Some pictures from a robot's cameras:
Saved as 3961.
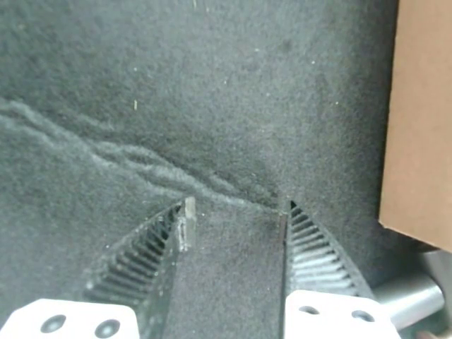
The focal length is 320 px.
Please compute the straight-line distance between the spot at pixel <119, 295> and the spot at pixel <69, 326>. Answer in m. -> 0.016 m
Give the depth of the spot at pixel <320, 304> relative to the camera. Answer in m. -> 0.079 m
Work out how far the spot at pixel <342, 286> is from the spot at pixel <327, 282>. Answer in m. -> 0.004 m
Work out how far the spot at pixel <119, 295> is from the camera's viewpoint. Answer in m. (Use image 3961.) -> 0.085 m
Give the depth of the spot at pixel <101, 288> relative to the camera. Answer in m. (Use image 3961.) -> 0.085 m
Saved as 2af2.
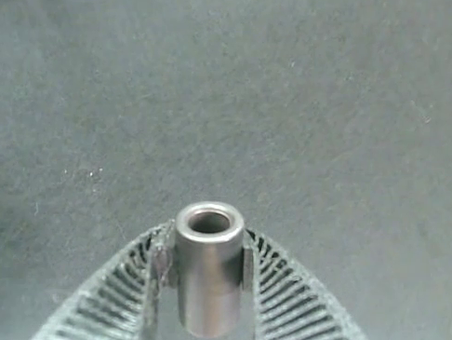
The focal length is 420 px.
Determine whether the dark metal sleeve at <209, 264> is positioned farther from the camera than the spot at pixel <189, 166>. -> no
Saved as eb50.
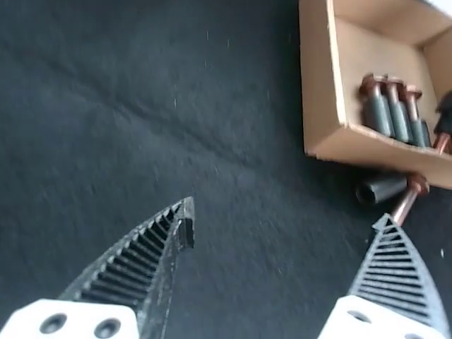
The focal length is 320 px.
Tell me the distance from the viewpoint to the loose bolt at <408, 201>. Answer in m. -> 0.210 m
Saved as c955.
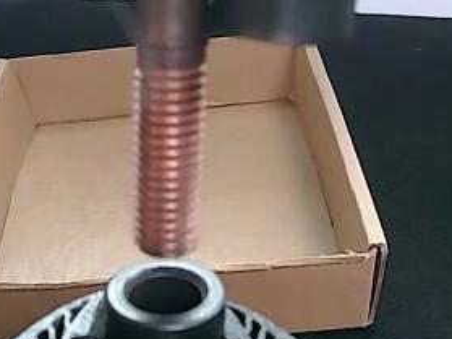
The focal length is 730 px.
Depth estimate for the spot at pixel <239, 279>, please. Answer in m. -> 0.247 m
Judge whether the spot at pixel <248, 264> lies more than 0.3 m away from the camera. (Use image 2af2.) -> no
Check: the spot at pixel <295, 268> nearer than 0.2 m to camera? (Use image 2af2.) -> yes
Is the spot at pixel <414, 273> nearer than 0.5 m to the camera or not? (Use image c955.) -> yes
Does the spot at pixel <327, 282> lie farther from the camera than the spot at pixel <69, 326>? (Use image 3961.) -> yes
